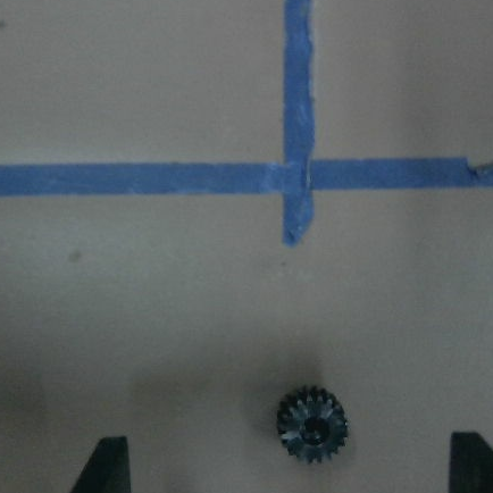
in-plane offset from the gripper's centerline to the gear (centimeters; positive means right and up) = [0.8, 0.7]
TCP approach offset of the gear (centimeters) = 0.6
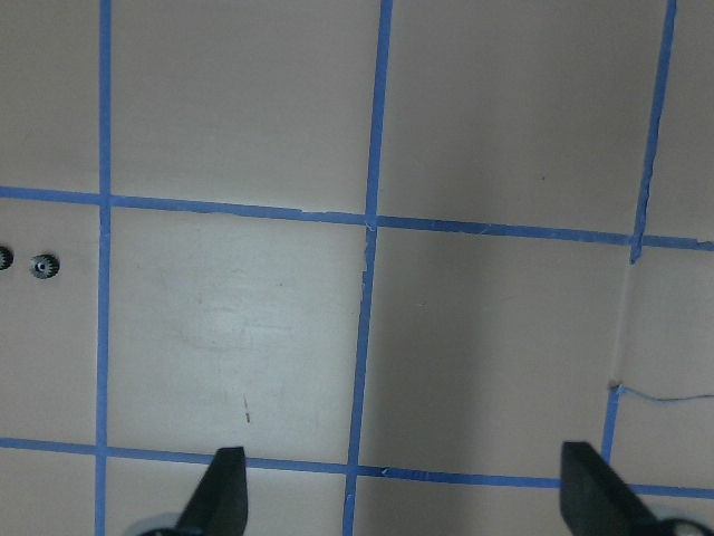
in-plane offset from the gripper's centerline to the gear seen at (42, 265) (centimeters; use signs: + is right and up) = [-30.2, 2.7]
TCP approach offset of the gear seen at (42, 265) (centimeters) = 31.0
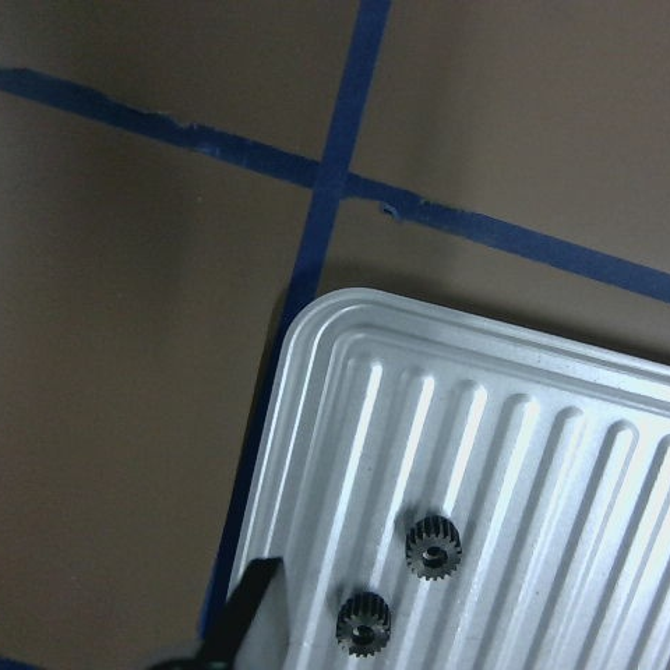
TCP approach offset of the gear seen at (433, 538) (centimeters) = 8.2
